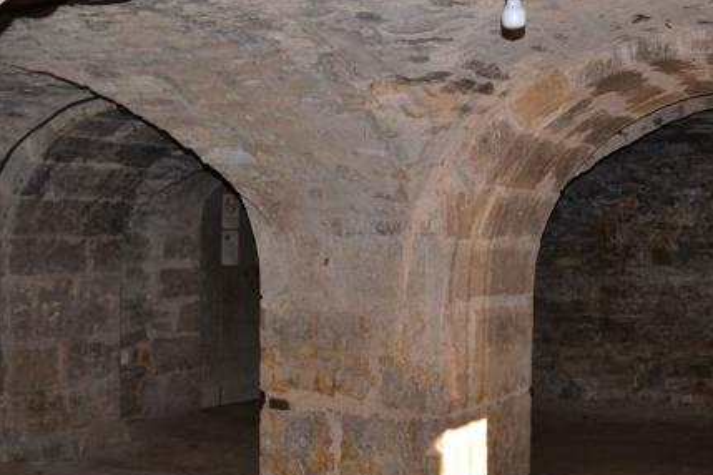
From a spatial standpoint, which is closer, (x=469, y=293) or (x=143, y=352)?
(x=469, y=293)

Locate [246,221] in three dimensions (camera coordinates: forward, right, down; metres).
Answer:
(9.01, -0.99, -0.14)

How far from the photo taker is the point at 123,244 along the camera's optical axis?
24.5 feet

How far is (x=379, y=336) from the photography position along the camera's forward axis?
4.68 m

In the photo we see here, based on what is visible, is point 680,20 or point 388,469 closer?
point 680,20

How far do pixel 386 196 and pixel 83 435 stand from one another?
3.60m

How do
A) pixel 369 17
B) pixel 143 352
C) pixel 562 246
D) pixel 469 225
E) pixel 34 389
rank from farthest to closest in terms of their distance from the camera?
pixel 562 246, pixel 143 352, pixel 34 389, pixel 469 225, pixel 369 17

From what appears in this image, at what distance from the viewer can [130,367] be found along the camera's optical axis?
7.86 m

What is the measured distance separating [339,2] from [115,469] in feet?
13.6

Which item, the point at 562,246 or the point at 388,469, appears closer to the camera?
the point at 388,469

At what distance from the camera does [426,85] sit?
13.5 feet

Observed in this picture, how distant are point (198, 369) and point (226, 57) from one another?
490 centimetres

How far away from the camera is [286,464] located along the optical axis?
4.96 m

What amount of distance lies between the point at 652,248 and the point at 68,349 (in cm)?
517

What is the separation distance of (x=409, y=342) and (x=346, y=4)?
170 cm

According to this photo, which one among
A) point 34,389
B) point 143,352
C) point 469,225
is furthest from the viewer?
point 143,352

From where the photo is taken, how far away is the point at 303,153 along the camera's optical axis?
15.1 feet

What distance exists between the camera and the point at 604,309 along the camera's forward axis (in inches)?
363

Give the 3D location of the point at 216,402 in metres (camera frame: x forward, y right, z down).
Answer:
(8.81, -1.23, 1.46)

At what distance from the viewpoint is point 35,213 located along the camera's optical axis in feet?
21.7

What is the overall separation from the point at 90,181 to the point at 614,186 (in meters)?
4.76

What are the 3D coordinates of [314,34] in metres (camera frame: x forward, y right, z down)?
(3.84, -0.16, -0.78)

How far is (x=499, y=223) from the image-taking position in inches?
192
